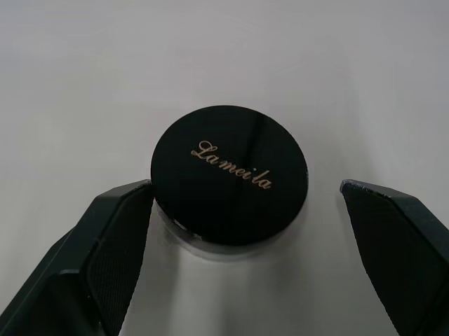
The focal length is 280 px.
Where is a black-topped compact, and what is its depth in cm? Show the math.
Position in the image: (229, 178)
Endpoints: (157, 202), (300, 150)
Apparent span = sqrt((300 - 157)^2 + (202 - 150)^2) = 152 px
Actual span: about 5.1 cm
Distance from the camera = focal length * actual span / apparent span = 280 * 5.1 / 152 = 9.4 cm
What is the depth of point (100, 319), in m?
0.060
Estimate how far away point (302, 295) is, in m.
0.100
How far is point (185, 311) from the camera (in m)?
0.098
